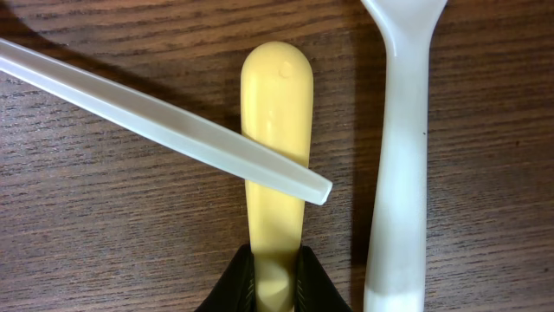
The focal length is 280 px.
Could you estimate how far the point at (530, 258) is from the camera? Reply in plain English.
Answer:
The point at (530, 258) sits 4.3 in from the camera.
How far does the point at (247, 160) lie from the point of view of this shot? Reply in plain English.
Answer:
The distance between the lens and the point at (247, 160) is 3.3 in.
How far away from the viewer does the point at (111, 73) sit? Reply in plain English.
Answer:
The distance between the camera and the point at (111, 73) comes out to 3.3 in.
Tell me the distance between the point at (206, 197) and the point at (422, 274). Reply in plain English.
Answer:
The point at (422, 274) lies at a distance from the point at (206, 197) of about 3.1 in.
What depth would a depth sensor at the camera report for the point at (321, 260)? Reply in plain English.
Answer:
The point at (321, 260) sits 4.0 in from the camera.
